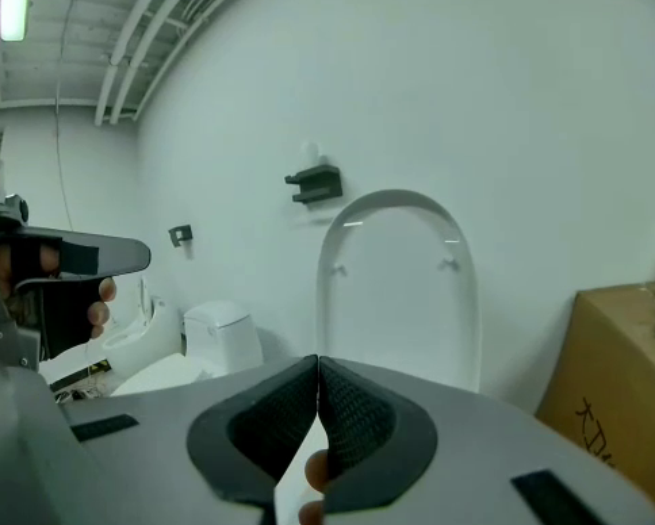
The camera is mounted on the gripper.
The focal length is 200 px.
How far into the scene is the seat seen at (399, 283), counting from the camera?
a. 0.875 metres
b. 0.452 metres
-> b
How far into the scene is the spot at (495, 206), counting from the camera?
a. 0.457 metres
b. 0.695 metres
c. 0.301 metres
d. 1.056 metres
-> a
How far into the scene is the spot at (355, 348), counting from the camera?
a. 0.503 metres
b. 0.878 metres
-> a
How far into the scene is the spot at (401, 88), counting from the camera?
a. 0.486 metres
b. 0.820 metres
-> a
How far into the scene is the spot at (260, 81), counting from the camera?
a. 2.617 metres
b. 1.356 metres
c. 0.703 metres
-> c
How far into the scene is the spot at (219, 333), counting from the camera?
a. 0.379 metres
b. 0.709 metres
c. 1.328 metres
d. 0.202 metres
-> b
